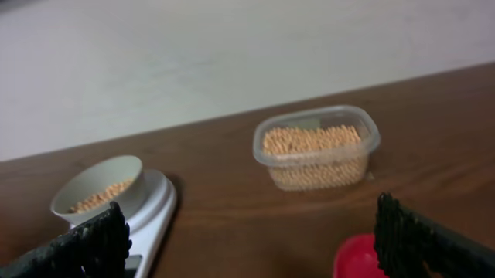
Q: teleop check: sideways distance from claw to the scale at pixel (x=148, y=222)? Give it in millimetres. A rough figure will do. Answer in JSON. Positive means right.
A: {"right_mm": -131}
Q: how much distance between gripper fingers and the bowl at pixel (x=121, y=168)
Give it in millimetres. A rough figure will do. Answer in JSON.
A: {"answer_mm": 359}
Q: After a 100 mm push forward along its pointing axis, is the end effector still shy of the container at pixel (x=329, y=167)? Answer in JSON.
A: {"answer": true}
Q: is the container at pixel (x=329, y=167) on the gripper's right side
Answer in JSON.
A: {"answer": true}
